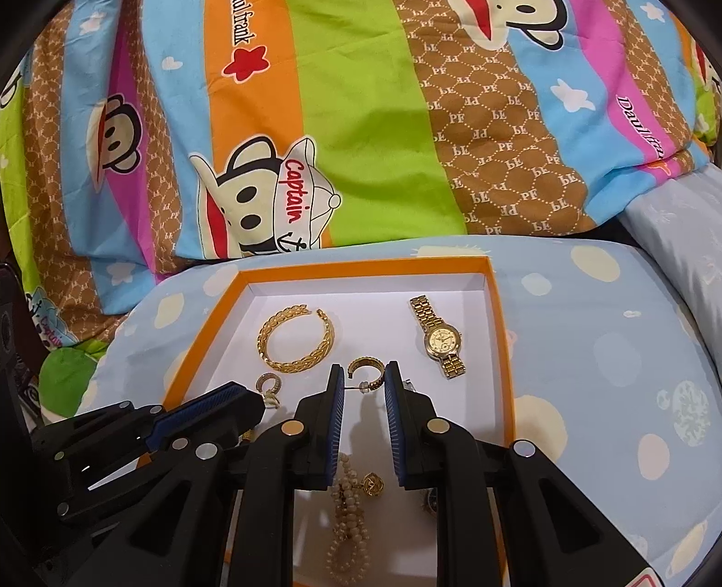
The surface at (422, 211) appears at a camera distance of 29.3 centimeters.
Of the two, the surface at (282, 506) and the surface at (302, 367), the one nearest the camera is the surface at (282, 506).
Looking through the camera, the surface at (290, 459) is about 6.7 centimeters away.
